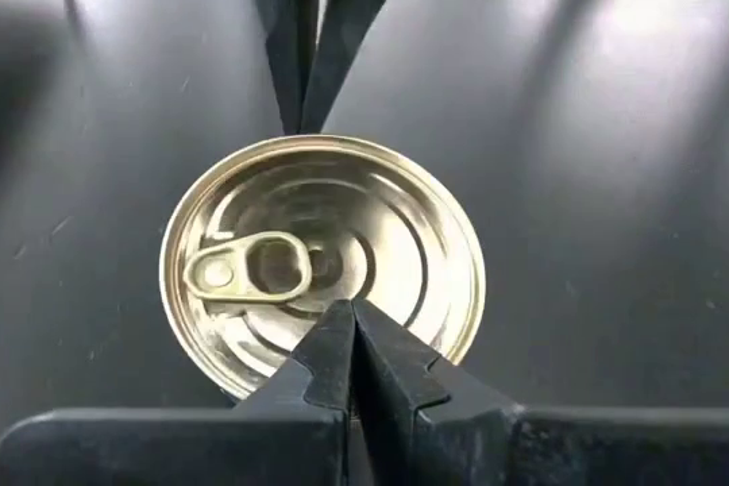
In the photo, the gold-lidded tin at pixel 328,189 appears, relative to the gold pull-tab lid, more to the right.
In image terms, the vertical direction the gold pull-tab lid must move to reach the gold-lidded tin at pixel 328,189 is up.
